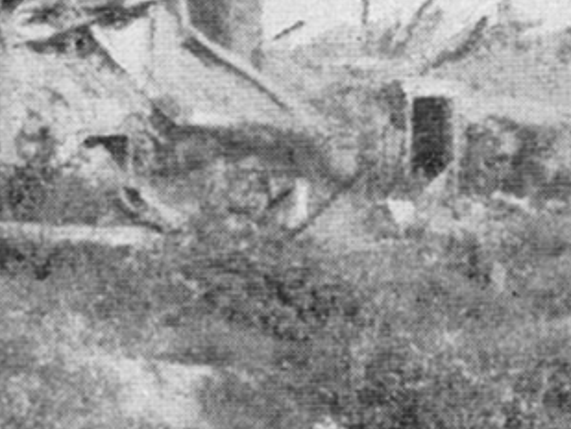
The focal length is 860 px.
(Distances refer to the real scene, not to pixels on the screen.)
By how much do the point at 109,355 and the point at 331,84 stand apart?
9.94 m

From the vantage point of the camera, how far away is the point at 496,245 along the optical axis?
957 cm

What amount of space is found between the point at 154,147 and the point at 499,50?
916cm

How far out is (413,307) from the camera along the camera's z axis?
768cm

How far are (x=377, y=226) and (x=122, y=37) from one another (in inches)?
182

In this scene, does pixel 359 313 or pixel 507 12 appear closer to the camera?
pixel 359 313

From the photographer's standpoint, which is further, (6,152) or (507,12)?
(507,12)

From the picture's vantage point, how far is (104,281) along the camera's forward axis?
24.2 feet

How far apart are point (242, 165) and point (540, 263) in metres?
4.55

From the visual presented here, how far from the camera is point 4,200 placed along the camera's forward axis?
854cm

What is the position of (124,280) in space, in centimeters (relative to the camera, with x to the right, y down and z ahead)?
(-133, 53, 740)

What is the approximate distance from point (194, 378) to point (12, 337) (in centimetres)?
128

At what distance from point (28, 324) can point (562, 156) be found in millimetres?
9615

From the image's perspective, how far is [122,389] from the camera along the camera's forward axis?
5.99 metres

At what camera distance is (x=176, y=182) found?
37.4ft

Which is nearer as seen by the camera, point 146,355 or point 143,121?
point 146,355

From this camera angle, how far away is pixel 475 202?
12.0 meters

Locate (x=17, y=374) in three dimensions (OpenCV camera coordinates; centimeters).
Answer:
(-169, 100, 575)

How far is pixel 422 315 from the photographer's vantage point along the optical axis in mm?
7601

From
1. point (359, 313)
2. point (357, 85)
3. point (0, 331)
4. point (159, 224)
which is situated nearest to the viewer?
point (0, 331)

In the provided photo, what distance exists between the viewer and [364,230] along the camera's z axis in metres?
10.1

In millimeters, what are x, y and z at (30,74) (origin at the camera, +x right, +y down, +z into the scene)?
(-3228, -1794, 11098)

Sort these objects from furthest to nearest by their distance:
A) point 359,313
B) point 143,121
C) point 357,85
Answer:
1. point 357,85
2. point 143,121
3. point 359,313
